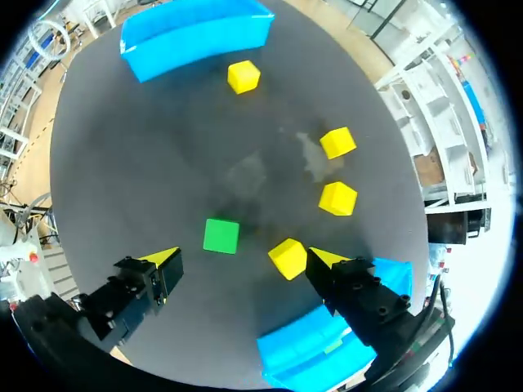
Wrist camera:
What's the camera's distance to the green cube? 150 millimeters or so.
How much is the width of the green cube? It's about 31 millimeters across.
